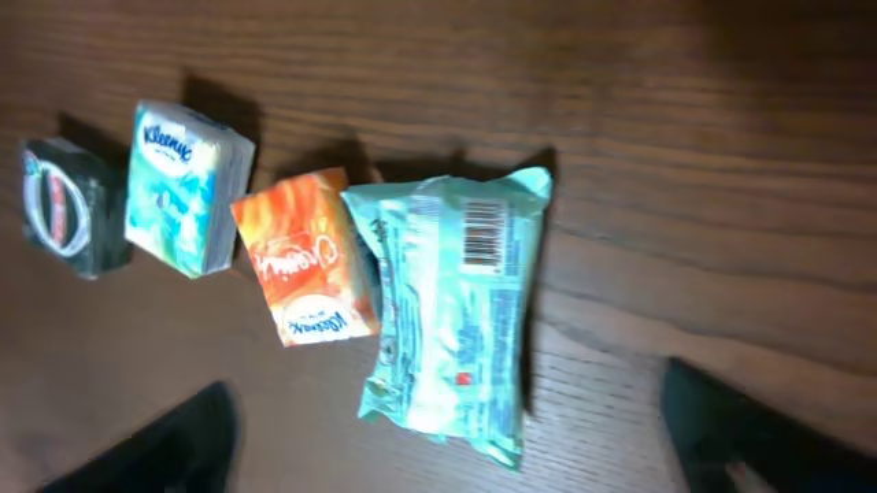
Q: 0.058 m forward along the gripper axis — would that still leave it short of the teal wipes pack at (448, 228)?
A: Yes
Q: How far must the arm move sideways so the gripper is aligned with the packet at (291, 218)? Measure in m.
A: Around 0.062 m left.
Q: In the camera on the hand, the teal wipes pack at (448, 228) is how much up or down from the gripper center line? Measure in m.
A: The teal wipes pack at (448, 228) is 0.008 m up.
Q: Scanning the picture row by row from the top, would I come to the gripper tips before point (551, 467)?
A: Yes.
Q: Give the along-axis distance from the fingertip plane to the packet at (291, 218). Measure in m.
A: The packet at (291, 218) is 0.107 m ahead.
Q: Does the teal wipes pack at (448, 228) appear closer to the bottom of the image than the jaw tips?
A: No.
